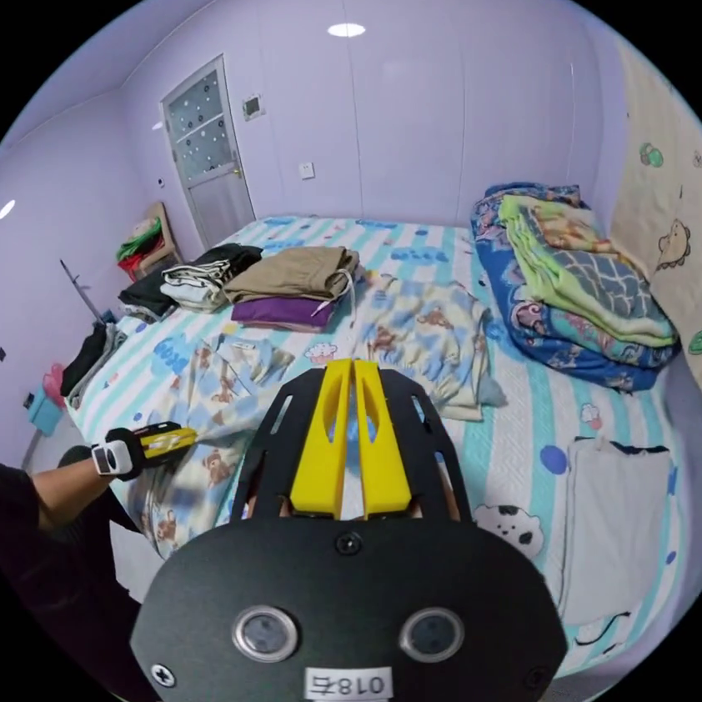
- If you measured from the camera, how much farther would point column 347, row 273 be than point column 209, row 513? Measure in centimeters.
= 33.8
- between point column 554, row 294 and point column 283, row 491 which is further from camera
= point column 554, row 294
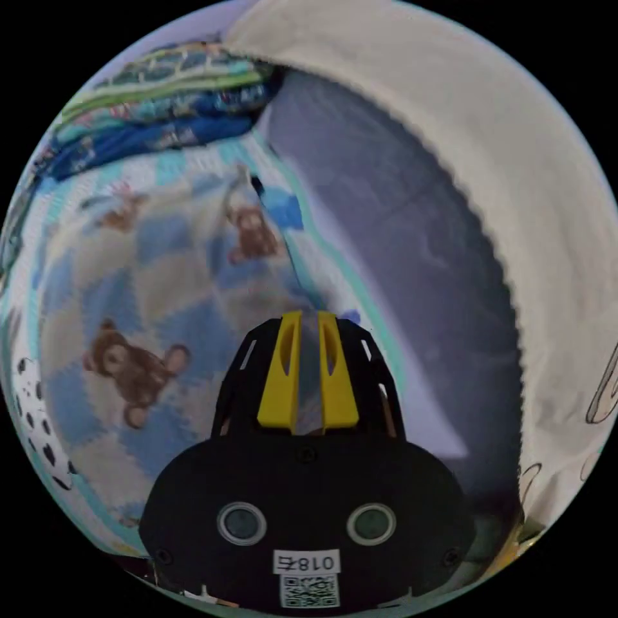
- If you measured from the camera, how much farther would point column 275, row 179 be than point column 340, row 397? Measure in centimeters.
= 21.5
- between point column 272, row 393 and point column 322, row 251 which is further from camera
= point column 322, row 251
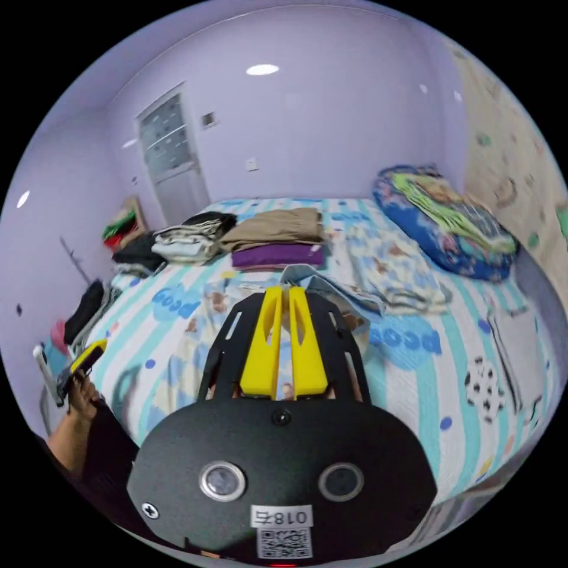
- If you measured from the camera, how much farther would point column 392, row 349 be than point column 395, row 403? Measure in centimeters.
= 8.7
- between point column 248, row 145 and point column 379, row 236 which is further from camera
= point column 248, row 145
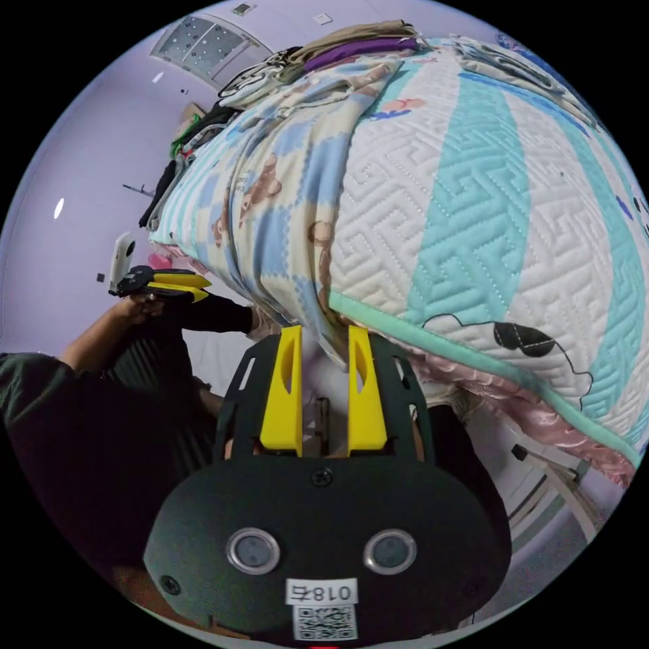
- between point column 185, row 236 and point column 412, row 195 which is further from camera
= point column 185, row 236
